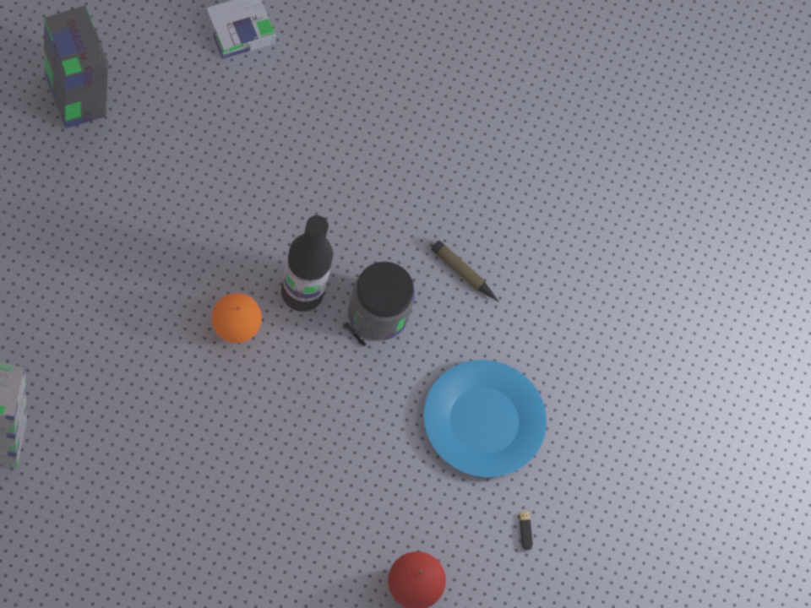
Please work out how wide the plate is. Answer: 0.17 metres
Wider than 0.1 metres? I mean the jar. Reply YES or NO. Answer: NO
